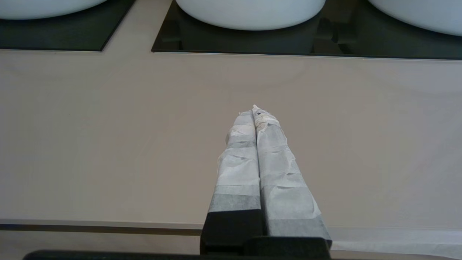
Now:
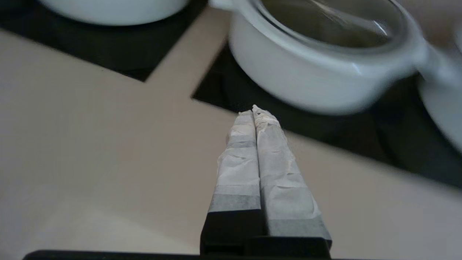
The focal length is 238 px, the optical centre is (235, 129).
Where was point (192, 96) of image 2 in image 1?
[153, 49]
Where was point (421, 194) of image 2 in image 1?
[395, 69]
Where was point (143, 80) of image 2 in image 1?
[100, 50]
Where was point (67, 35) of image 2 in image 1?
[6, 35]
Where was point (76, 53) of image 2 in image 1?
[20, 46]
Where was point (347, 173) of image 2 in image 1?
[321, 71]
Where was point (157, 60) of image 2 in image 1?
[109, 33]
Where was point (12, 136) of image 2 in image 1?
out of view
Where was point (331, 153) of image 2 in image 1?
[301, 60]
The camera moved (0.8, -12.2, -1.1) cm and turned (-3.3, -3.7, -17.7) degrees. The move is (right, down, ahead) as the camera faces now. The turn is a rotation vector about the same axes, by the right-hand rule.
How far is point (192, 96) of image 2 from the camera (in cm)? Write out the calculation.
Same point in image 1: (153, 49)
Lens distortion: small
Without the rotation = (153, 49) rotated by (3.3, 3.7, 17.7) degrees = (198, 16)
Parallax in y = 16 - 96 = -80 px
Pixels from centre = 16 - 129 = -113 px
Depth = (focal length * move down - pixels from centre * move ahead) / parallax = (238 * (-12.2) - (-113) * (-1.1)) / (-80) = (-2903.6 - 124.3) / (-80) = -3027.9 / (-80) = 37.8 cm
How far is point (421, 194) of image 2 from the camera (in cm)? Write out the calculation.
Same point in image 1: (395, 69)
Lens distortion: small
Without the rotation = (395, 69) rotated by (3.3, 3.7, 17.7) degrees = (434, 109)
Parallax in y = 109 - 194 = -85 px
Pixels from centre = 109 - 129 = -20 px
Depth = (focal length * move down - pixels from centre * move ahead) / parallax = (238 * (-12.2) - (-20) * (-1.1)) / (-85) = (-2903.6 - 22) / (-85) = -2925.6 / (-85) = 34.4 cm
